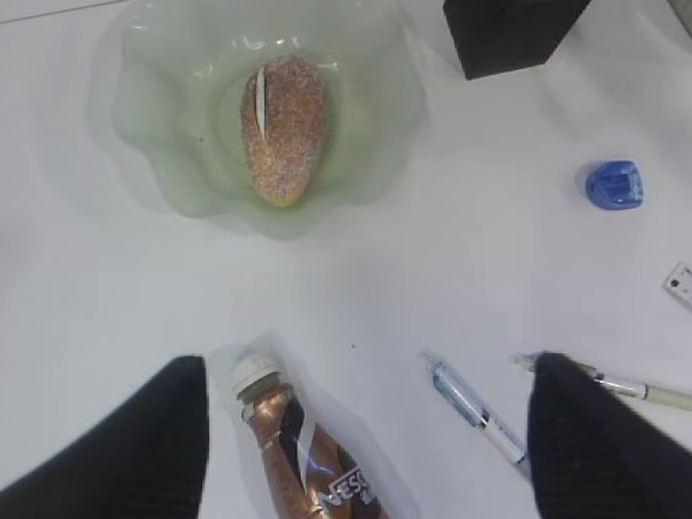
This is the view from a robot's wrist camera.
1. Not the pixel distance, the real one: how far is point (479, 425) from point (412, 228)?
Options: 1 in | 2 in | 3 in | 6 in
6 in
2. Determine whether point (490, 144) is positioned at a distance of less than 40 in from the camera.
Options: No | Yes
Yes
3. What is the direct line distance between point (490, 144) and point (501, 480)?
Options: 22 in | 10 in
10 in
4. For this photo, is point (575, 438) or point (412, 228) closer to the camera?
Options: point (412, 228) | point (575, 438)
point (575, 438)
